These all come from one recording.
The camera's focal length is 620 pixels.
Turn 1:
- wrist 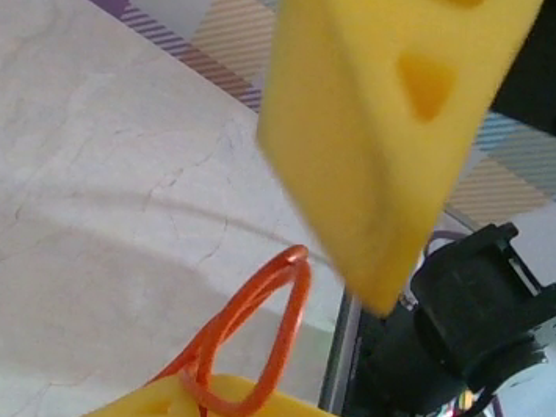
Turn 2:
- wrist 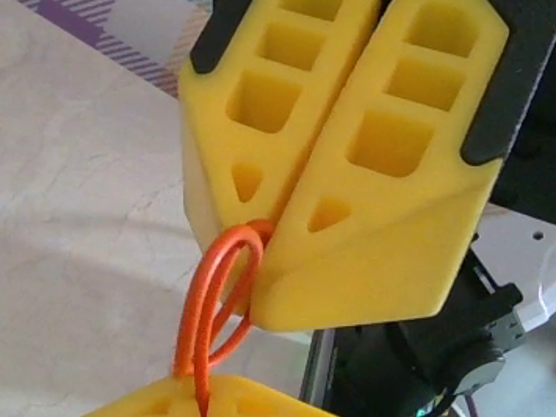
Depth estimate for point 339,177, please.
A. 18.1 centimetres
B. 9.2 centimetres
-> B.
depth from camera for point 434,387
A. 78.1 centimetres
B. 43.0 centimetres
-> B.
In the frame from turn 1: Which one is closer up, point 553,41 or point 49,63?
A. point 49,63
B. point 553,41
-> B.
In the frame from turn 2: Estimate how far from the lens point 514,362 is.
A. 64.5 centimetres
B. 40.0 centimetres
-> A.
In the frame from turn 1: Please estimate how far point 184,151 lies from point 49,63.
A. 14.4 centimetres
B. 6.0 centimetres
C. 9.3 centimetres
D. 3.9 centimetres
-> A.
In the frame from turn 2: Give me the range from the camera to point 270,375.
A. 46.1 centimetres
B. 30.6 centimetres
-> A.
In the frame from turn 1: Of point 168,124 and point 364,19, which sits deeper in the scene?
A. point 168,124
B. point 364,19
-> A.
